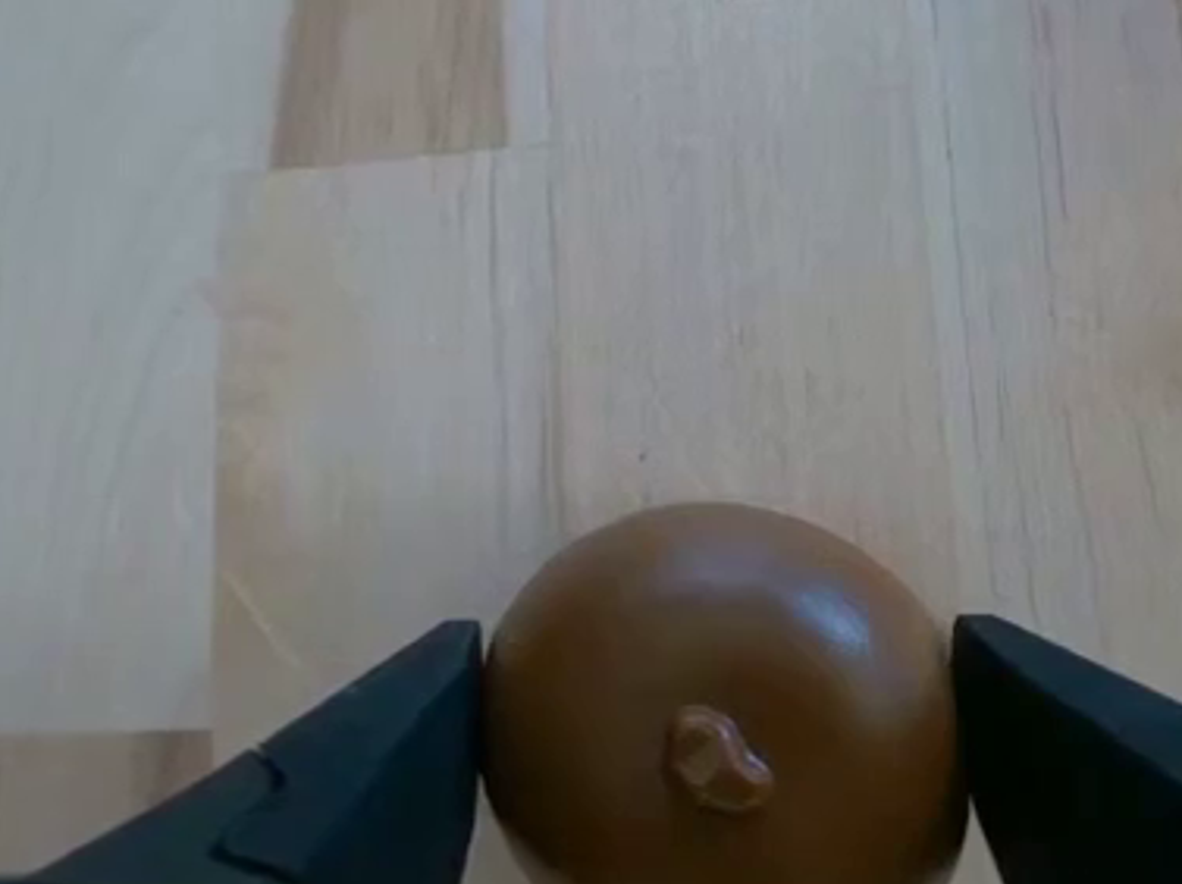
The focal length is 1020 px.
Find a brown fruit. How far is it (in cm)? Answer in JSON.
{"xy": [725, 788], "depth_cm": 8.0}
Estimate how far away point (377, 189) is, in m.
0.12
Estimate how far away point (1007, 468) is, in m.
0.11
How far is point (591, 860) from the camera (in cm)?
8.4
